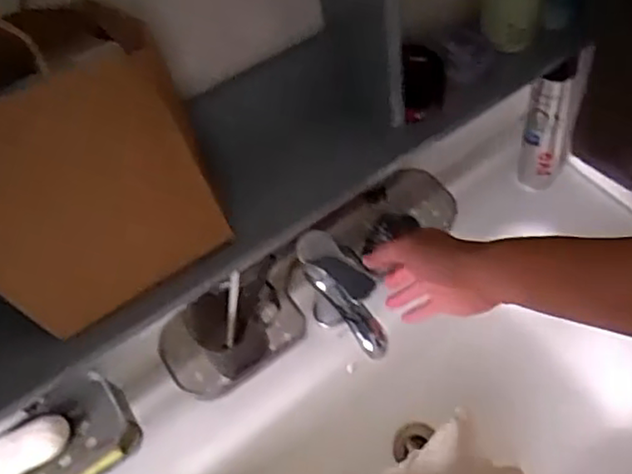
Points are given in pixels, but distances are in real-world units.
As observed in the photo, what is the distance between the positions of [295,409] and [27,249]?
1.428 feet

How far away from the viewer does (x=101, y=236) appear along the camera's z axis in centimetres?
49.3

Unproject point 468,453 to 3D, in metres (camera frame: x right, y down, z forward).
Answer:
(0.139, 0.190, 0.593)

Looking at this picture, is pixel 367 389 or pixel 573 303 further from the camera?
pixel 367 389

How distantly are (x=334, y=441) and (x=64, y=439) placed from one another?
307mm

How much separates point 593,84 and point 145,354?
1.863ft

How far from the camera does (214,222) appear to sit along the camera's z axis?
0.545 metres

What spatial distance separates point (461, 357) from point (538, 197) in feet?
0.819

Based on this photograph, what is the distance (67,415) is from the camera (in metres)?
0.719

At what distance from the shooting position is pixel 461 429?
0.611 m

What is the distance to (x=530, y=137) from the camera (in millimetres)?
824

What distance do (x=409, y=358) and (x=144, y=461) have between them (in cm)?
32.1

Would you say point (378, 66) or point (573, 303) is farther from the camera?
point (378, 66)

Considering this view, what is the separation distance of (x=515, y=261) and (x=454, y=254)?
2.04 inches

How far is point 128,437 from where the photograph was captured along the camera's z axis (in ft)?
2.362

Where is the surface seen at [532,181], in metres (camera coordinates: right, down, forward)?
(0.306, -0.079, 0.886)

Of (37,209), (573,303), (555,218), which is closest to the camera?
(37,209)

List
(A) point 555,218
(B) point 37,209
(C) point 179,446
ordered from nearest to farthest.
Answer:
(B) point 37,209 → (C) point 179,446 → (A) point 555,218

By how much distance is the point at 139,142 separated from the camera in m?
0.460

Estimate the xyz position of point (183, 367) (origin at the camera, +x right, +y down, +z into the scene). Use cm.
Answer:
(-14.1, 14.1, 77.7)

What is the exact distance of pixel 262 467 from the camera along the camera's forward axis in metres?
0.814

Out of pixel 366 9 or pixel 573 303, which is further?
pixel 366 9

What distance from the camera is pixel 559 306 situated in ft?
1.675
